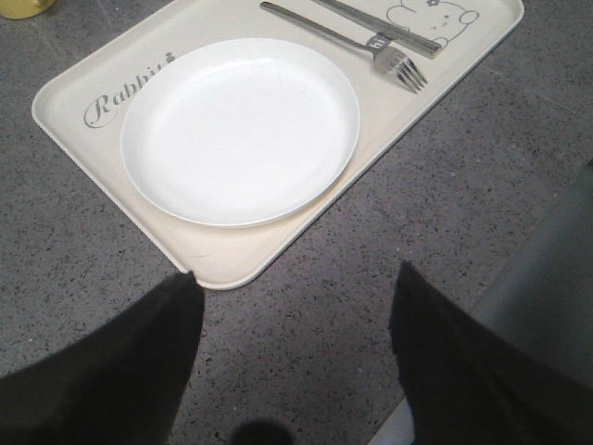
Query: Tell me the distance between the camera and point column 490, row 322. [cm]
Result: 27.8 centimeters.
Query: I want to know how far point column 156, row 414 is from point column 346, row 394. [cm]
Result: 19.3 centimeters.
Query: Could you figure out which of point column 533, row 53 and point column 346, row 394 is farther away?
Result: Point column 533, row 53.
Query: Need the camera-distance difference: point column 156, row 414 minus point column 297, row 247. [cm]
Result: -22.2 centimeters.
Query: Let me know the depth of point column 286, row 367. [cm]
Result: 27.4 centimeters.
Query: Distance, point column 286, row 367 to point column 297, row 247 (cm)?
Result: 7.9 centimeters.
